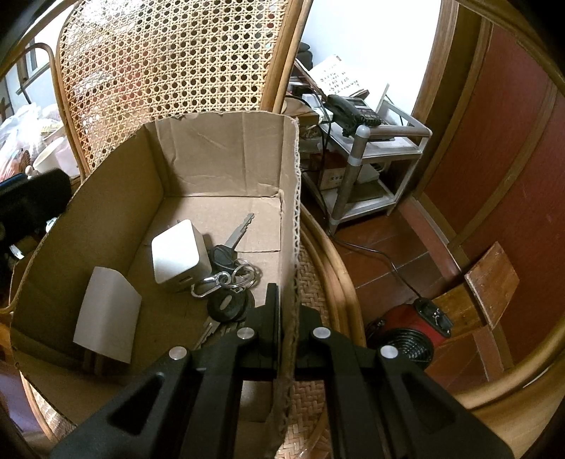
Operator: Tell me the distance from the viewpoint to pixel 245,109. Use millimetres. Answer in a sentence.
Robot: The depth is 230 millimetres.
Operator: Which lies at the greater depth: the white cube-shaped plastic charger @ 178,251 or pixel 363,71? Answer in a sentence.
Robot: The more distant is pixel 363,71.
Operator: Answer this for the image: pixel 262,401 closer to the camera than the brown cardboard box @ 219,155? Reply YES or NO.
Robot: YES
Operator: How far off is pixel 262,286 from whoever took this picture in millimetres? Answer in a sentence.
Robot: Pixel 262,286 sits about 187 millimetres away.
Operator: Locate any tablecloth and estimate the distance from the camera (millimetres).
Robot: No tablecloth in view, so I can't say.
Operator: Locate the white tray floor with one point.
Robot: I don't see the white tray floor anywhere in the frame.
